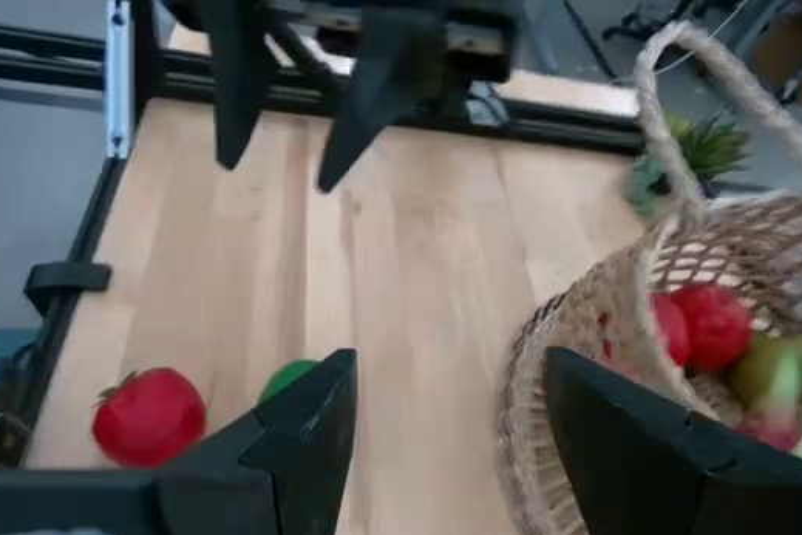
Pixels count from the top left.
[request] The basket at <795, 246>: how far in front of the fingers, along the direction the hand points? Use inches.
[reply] 11.6 in
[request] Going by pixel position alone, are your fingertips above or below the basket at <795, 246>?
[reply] below
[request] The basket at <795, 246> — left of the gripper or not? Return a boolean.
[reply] false
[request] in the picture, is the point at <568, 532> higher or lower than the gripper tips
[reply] lower
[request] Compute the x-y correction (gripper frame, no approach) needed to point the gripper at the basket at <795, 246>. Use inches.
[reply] right 12.3 in, down 2.4 in
